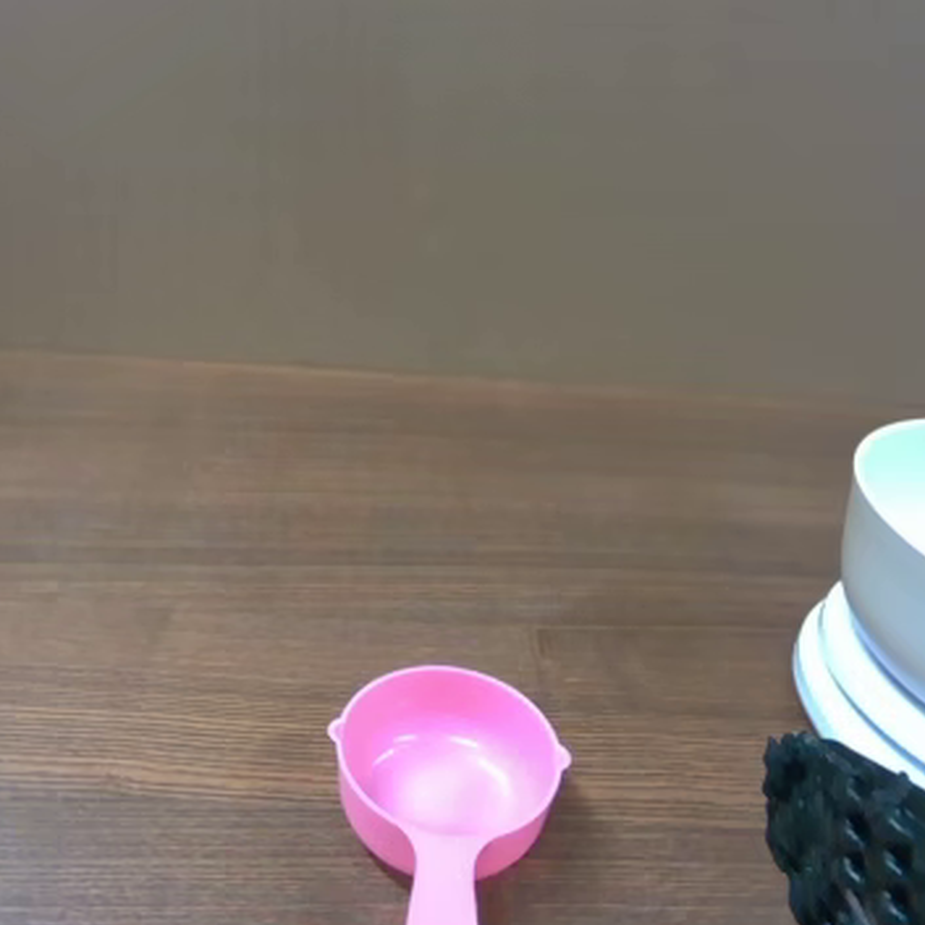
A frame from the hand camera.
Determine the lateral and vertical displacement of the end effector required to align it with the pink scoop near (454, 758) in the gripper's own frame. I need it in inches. right by 0.9 and down by 6.1
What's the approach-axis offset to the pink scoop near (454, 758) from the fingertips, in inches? 6.3
